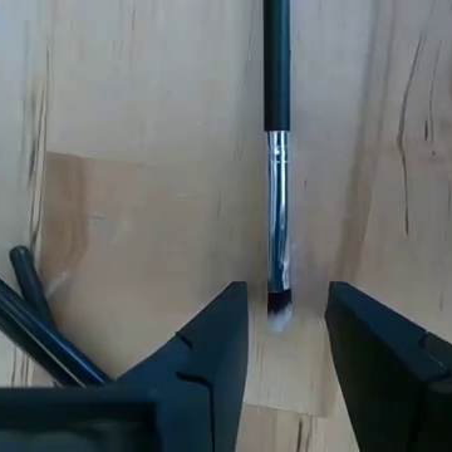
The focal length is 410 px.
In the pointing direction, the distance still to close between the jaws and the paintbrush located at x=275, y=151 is 0.007 m.
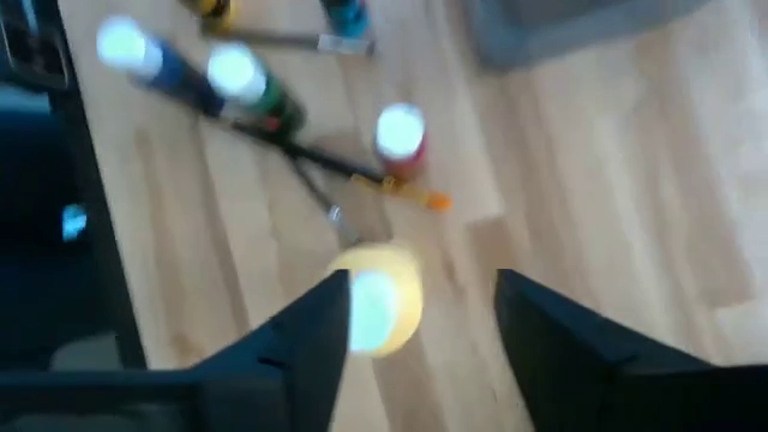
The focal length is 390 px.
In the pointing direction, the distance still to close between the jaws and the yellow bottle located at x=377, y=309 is 0.031 m.
